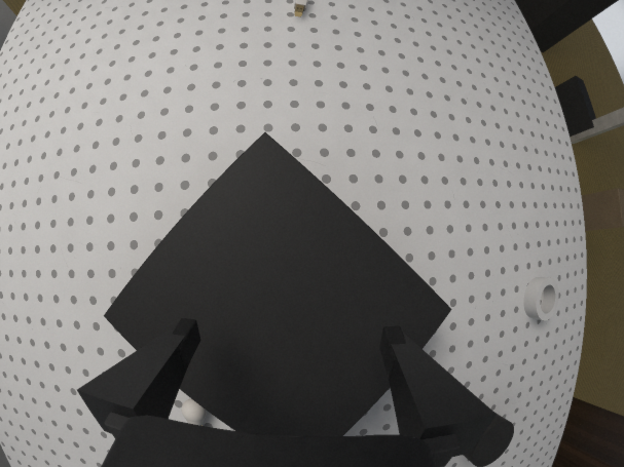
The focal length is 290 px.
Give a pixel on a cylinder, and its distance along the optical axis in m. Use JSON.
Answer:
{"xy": [491, 442], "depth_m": 0.210}

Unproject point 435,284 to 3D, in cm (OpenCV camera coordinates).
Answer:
(10.9, 4.5, 24.1)

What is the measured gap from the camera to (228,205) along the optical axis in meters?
0.162

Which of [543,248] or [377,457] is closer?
[377,457]

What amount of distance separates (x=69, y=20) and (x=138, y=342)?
384mm

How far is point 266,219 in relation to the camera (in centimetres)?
16.5

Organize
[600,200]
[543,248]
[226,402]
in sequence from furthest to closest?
1. [600,200]
2. [543,248]
3. [226,402]

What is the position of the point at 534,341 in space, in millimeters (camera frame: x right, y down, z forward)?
(261, 126, 259)

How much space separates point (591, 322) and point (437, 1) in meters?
2.403

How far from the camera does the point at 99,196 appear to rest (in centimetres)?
20.1

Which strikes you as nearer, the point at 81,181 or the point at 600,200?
the point at 81,181

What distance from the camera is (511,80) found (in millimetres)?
282

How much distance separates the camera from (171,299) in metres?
0.153

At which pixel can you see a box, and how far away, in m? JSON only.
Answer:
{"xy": [279, 300], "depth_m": 0.163}

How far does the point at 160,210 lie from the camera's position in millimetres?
210

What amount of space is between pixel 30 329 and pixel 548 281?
53.5 centimetres

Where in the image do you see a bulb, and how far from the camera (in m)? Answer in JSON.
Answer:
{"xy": [193, 413], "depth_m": 0.183}

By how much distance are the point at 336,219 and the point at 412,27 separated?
0.264 metres

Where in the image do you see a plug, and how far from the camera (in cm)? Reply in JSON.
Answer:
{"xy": [300, 4], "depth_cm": 23.3}

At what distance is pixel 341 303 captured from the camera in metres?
0.168

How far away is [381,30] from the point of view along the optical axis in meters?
0.255
